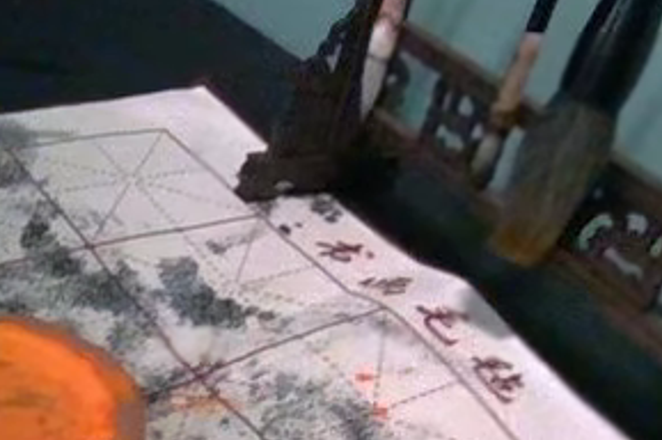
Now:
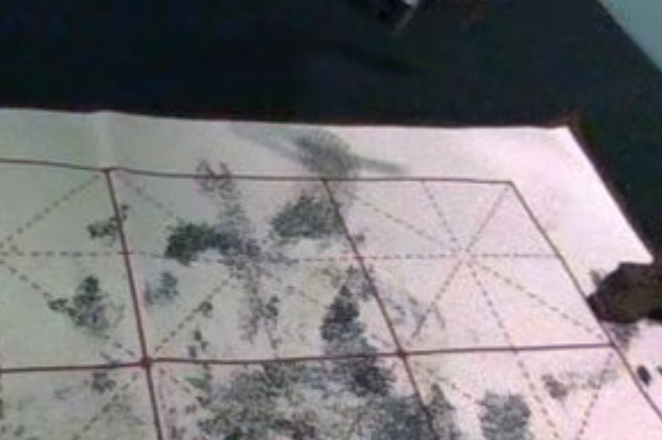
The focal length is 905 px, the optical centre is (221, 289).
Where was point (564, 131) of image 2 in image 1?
[201, 89]
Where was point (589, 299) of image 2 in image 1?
[236, 189]
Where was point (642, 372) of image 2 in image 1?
[283, 227]
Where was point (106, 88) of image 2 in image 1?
out of view
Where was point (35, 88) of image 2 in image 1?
out of view
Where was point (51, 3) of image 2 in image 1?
out of view
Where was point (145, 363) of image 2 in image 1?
out of view
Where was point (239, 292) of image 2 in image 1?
out of view
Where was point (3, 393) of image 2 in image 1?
out of view
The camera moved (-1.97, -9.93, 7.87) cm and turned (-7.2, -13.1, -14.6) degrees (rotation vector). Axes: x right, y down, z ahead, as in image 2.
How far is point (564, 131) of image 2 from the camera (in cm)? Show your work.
Match in image 1: (201, 89)
Lens distortion: small
With the camera's turn undone = (201, 89) rotated by (7.2, 13.1, 14.6) degrees = (482, -12)
Shift in y = -12 - 131 = -143 px
Pixels from centre = -12 - 289 = -301 px
Depth = (focal length × move down - pixels from centre × move ahead) / shift = (905 × (-9.93) - (-301) × 7.87) / (-143) = (-8986.65 - (-2368.87)) / (-143) = -6617.78 / (-143) = 46.3 cm
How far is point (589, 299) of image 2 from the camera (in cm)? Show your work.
Match in image 1: (236, 189)
Lens distortion: small
With the camera's turn undone = (236, 189) rotated by (7.2, 13.1, 14.6) degrees = (490, 102)
Shift in y = 102 - 299 = -197 px
Pixels from centre = 102 - 289 = -187 px
Depth = (focal length × move down - pixels from centre × move ahead) / shift = (905 × (-9.93) - (-187) × 7.87) / (-197) = (-8986.65 - (-1471.69)) / (-197) = -7514.96 / (-197) = 38.1 cm
